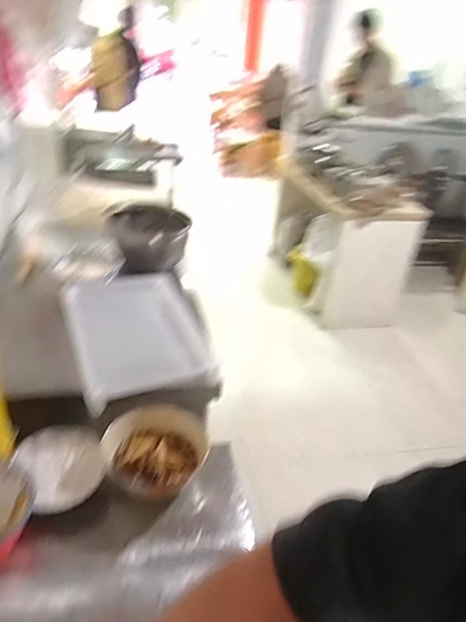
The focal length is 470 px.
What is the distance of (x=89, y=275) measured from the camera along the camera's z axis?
1326 mm

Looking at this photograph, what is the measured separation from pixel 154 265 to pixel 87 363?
473 millimetres

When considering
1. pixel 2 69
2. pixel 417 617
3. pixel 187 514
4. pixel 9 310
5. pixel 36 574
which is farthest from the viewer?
pixel 2 69

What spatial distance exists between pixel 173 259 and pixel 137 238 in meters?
0.121

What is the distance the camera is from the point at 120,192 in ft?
6.690

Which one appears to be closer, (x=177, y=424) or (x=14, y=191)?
(x=177, y=424)

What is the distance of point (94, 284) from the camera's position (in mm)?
1272

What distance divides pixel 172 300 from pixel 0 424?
0.562m

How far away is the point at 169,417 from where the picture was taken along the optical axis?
956 mm

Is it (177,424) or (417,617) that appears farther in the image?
(177,424)

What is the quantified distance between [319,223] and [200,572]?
7.446ft

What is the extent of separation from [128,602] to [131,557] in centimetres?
6.8

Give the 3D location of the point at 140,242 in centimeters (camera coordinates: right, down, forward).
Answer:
(-27.6, -20.1, 142.8)

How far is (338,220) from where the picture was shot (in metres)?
2.626

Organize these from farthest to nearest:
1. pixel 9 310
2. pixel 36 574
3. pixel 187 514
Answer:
pixel 9 310 → pixel 187 514 → pixel 36 574

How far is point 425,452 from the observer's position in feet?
6.754

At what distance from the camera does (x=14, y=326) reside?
52.71 inches

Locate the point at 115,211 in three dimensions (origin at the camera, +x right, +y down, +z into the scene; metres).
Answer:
(-0.361, -0.299, 1.470)

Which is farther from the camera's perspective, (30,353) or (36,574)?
(30,353)

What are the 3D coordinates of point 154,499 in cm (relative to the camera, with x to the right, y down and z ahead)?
(-14.8, 35.1, 85.0)

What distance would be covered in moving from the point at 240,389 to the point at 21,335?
118.2 cm

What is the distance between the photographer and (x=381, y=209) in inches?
104.22

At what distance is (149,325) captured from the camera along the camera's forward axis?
1.193 m
